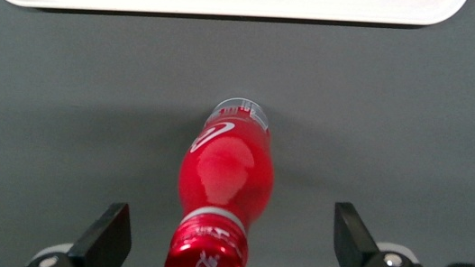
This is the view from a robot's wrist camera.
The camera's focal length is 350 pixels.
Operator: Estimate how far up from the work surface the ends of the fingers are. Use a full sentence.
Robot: The tool tip's height over the work surface is 5 in.
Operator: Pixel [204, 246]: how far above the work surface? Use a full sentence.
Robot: Measured up from the work surface, pixel [204, 246] is at 7 in.
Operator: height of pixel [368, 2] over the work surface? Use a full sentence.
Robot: Pixel [368, 2] is 0 in above the work surface.
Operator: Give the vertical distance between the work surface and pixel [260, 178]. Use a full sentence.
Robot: Measured up from the work surface, pixel [260, 178] is at 5 in.
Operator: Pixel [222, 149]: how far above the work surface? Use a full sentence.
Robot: Pixel [222, 149] is 4 in above the work surface.
